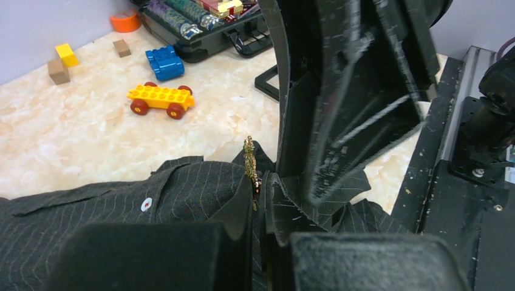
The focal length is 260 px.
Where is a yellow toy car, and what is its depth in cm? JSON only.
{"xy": [150, 96], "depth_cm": 44.1}
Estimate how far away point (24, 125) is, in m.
0.436
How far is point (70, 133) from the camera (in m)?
0.427
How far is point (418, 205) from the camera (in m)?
0.360
